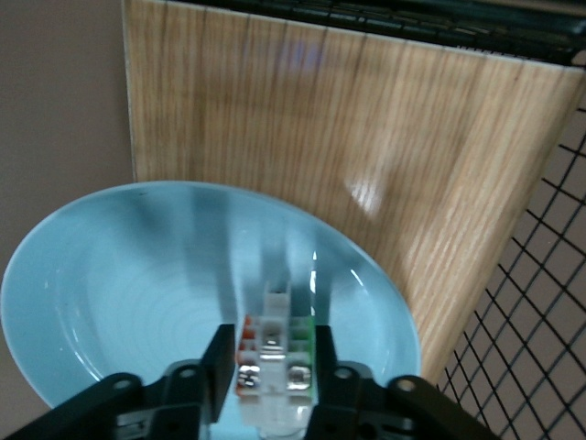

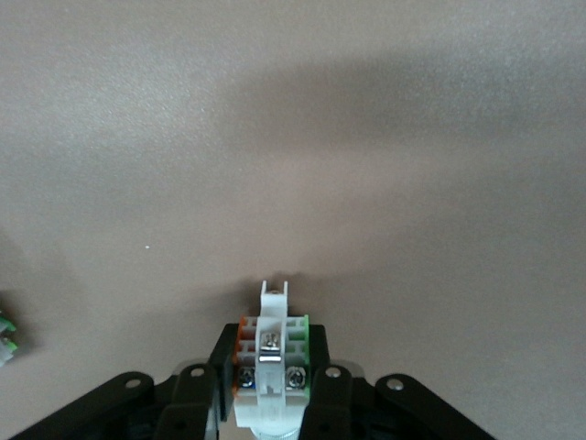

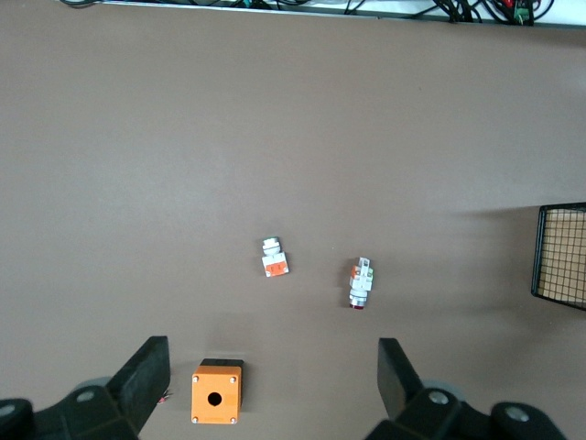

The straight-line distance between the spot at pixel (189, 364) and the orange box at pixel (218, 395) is 8.1 centimetres.
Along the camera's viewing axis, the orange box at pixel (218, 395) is 56.0 centimetres out.
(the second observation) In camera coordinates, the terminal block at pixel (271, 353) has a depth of 13.2 centimetres.
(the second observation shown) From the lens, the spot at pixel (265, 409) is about 13.9 centimetres away.
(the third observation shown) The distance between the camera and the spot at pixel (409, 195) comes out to 61.0 centimetres.
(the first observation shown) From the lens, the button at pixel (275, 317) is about 13.8 centimetres away.
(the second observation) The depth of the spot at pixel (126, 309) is 16.7 centimetres.
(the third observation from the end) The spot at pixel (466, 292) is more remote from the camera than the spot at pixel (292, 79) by 3.5 centimetres.
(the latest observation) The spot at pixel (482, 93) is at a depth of 61.0 centimetres.
